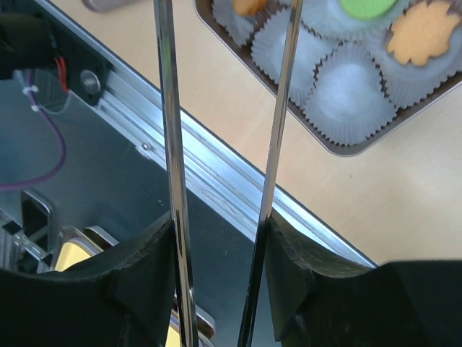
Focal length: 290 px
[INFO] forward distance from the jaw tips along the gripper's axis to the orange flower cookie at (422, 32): 5.1 in
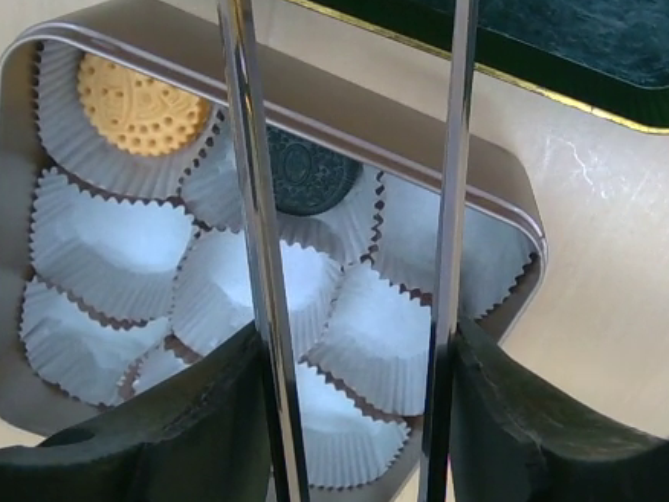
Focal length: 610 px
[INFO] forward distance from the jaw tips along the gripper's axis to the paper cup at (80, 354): 2.5 in
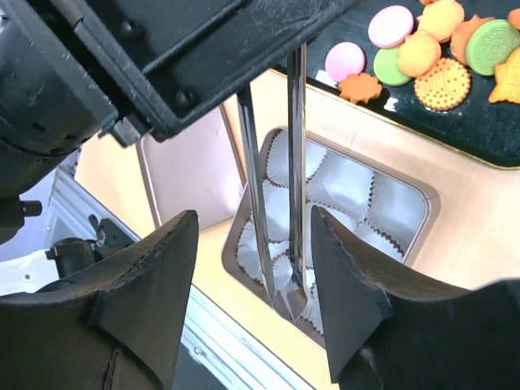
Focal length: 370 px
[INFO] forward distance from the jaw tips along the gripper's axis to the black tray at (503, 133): 5.7 in
